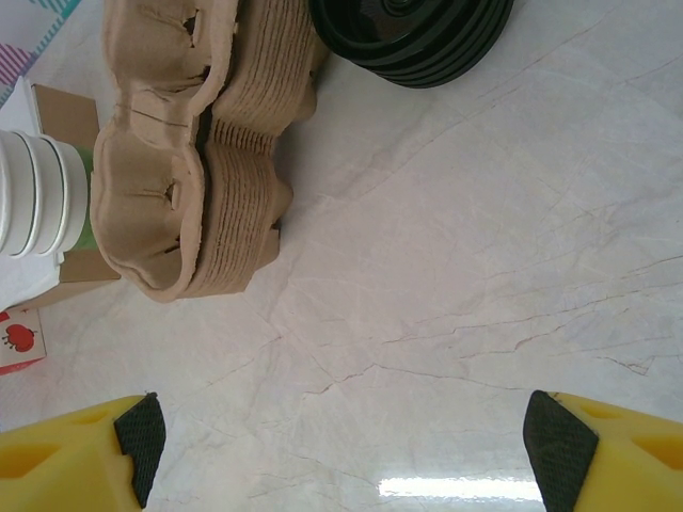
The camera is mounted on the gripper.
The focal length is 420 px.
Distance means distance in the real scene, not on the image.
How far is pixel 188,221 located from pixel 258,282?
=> Approximately 11.8 centimeters
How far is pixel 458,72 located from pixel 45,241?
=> Approximately 28.8 centimeters
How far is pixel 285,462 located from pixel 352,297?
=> Approximately 14.8 centimeters
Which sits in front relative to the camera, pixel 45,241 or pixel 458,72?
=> Pixel 458,72
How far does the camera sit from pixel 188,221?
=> Approximately 22.4 centimeters
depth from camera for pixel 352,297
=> Approximately 28.6 centimeters
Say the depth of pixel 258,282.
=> Approximately 33.4 centimeters
